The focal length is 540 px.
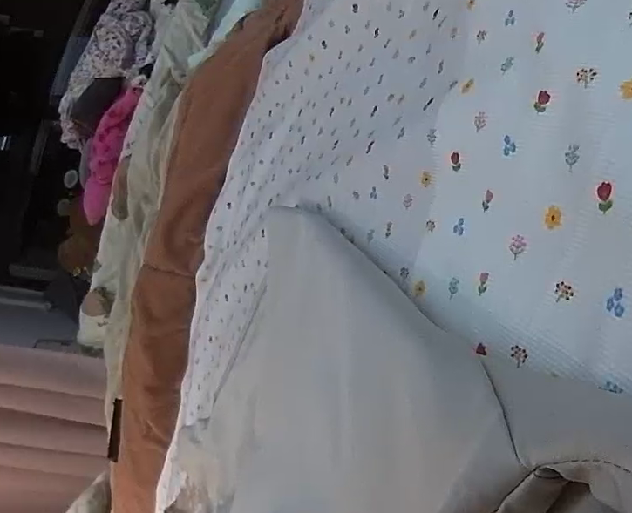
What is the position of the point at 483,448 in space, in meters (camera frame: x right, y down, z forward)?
(0.040, 0.045, 0.118)

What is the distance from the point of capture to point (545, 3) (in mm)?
160

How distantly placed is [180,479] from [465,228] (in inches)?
22.33

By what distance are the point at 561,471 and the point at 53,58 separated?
102.40 inches

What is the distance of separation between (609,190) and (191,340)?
1.949ft

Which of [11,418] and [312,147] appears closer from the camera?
[312,147]

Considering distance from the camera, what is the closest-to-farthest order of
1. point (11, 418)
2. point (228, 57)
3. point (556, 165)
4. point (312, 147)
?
point (556, 165)
point (312, 147)
point (228, 57)
point (11, 418)

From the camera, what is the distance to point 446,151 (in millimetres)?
199

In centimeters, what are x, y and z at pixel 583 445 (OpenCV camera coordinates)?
(5.2, 3.6, 9.1)

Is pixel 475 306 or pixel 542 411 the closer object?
pixel 542 411

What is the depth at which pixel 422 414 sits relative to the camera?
0.151 metres

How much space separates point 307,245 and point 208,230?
341 mm

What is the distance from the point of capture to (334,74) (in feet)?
1.266

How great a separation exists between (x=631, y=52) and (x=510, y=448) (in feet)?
0.355

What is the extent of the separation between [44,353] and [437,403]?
1.596 metres

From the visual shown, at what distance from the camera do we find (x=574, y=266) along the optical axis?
4.82 inches

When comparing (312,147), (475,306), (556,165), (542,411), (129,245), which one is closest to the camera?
(542,411)

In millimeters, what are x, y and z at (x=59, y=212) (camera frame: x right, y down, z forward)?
(-1030, -232, 1996)

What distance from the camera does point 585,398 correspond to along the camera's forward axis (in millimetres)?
101

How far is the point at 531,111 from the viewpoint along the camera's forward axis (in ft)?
0.500

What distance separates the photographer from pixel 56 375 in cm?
147.6

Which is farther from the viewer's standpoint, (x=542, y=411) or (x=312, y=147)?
(x=312, y=147)

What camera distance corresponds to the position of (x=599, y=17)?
0.438ft
